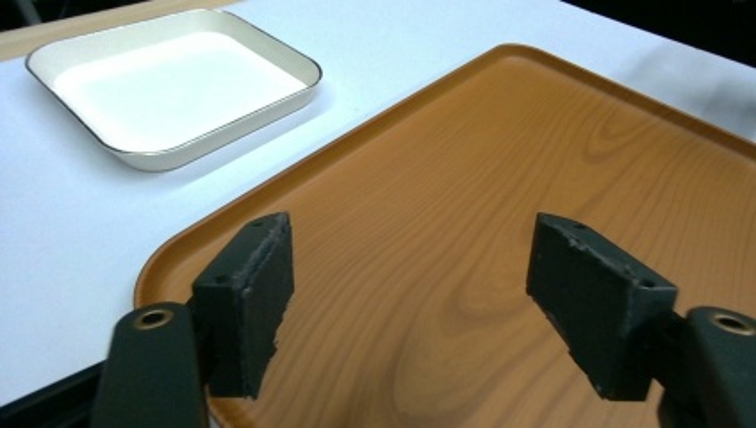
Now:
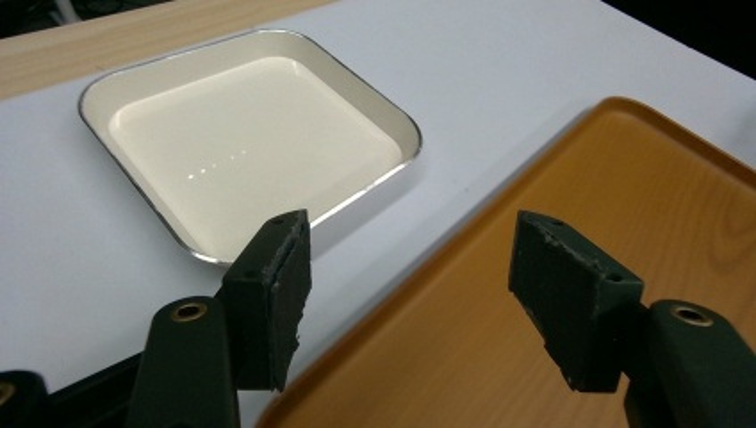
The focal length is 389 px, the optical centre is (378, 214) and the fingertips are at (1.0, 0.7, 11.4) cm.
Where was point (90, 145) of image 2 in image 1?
[38, 93]
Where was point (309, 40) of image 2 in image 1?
[231, 14]
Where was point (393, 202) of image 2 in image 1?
[299, 125]
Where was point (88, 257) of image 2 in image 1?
[28, 166]
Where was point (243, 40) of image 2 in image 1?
[177, 17]
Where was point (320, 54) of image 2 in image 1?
[240, 24]
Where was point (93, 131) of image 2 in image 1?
[40, 80]
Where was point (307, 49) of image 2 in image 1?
[230, 21]
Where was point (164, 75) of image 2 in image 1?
[107, 43]
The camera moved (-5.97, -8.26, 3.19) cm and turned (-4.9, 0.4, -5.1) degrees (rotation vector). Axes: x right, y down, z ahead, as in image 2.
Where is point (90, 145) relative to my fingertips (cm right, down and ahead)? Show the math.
In image 1: (38, 93)
Lens distortion: small
With the camera's turn undone = (38, 93) rotated by (4.9, -0.4, 5.1) degrees = (35, 23)
Parallax in y = 23 - 145 = -122 px
Pixels from centre = 23 - 214 = -191 px
Depth = (focal length × move down - pixels from centre × move ahead) / parallax = (389 × (-8.26) - (-191) × 3.19) / (-122) = (-3213.14 - (-609.29)) / (-122) = -2603.85 / (-122) = 21.3 cm
Right of the camera ≈ -16.0 cm
Down from the camera ≈ -3.8 cm
From the fingertips = (right, down, depth) - fingertips = (-16.0, -3.8, 21.3) - (1.0, 0.7, 11.4) = (-17.0, -4.5, 9.9) cm
Would closing now pinch that exact spot? no
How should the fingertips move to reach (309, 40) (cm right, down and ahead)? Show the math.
In image 1: (231, 14)
Lens distortion: small
With the camera's turn undone = (231, 14) rotated by (4.9, -0.4, 5.1) degrees = (241, -44)
Parallax in y = -44 - 40 = -84 px
Pixels from centre = -44 - 214 = -258 px
Depth = (focal length × move down - pixels from centre × move ahead) / parallax = (389 × (-8.26) - (-258) × 3.19) / (-84) = (-3213.14 - (-823.02)) / (-84) = -2390.12 / (-84) = 28.5 cm
Right of the camera ≈ -5.1 cm
Down from the camera ≈ -12.9 cm
From the fingertips = (right, down, depth) - fingertips = (-5.1, -12.9, 28.5) - (1.0, 0.7, 11.4) = (-6.1, -13.6, 17.1) cm
Would closing now pinch that exact spot? no
